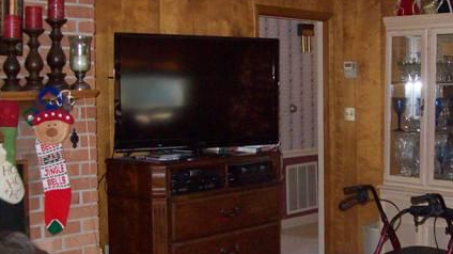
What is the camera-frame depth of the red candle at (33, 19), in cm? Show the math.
Edge pixels: (33, 5), (33, 30)
Actual size parallel to the image plane ≈ 11.3 cm
Apparent size = 30 - 5 = 25 px
Focal length ≈ 710 px
Distance = focal length × actual size / apparent size = 710 × 11.3 / 25 = 320.9 cm
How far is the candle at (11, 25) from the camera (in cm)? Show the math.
Edge pixels: (11, 13), (11, 40)
Actual size parallel to the image plane ≈ 11.5 cm
Apparent size = 40 - 13 = 27 px
Distance = focal length × actual size / apparent size = 710 × 11.5 / 27 = 302.4 cm
